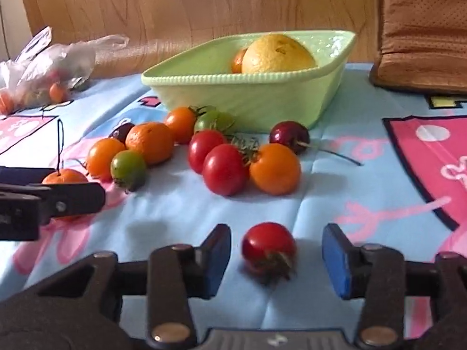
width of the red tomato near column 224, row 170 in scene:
26 millimetres
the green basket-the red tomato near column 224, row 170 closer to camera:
the red tomato
